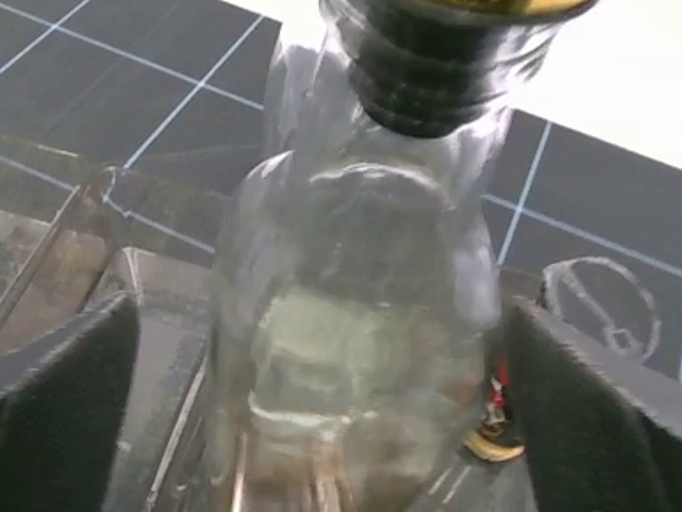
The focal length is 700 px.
Q1. Range to the spot at x=61, y=378? (Unit: cm)
A1. Around 10.9 cm.

Q2. I want to know how far the spot at x=656, y=360 is from the camera. (Unit: cm)
A2. Around 35.4 cm.

Q3. Find the distance between the spot at x=500, y=415 and the camera. (Unit: cm)
A3. Around 27.8 cm.

Q4. What's the camera's distance to the spot at x=170, y=399? (Unit: cm)
A4. Around 30.9 cm.

Q5. camera to the spot at x=73, y=247 distance pls
(Unit: cm)
A5. Around 34.8 cm.

